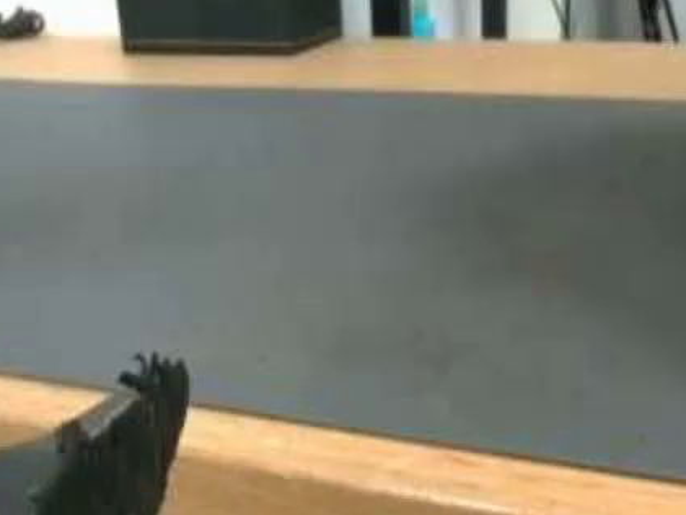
How much more distant than pixel (486, 447) is pixel (212, 250)? [mm]

About 156 millimeters.

Is pixel (518, 481) nearer the camera than pixel (132, 57), or is it the reverse?

Pixel (518, 481).

Camera distance of pixel (155, 134)? [mm]

About 607 millimeters.

In this picture, how far from the camera is pixel (466, 367)? [mm]

About 309 millimeters.

In this photo, does pixel (188, 7) lie less than 590 millimeters from the point the shot was taken from? True or false?

False.

